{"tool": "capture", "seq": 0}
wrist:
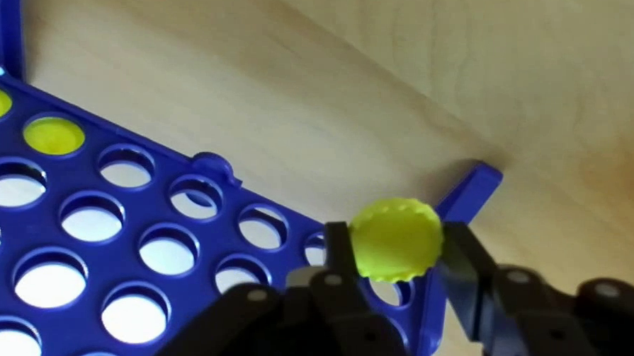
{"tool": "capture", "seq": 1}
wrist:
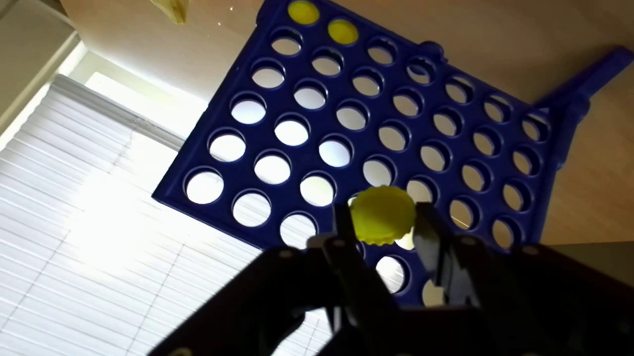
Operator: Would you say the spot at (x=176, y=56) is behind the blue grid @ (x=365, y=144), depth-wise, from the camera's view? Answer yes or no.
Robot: Yes
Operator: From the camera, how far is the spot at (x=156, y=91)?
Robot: 812 millimeters
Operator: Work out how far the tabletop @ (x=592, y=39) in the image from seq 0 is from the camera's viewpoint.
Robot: 224 millimeters
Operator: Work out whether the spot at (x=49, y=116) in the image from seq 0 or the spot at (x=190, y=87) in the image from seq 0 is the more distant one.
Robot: The spot at (x=190, y=87) in the image from seq 0
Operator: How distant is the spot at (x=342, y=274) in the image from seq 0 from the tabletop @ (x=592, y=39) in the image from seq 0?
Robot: 168 millimeters
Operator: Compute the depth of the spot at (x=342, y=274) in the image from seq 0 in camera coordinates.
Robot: 128 millimeters
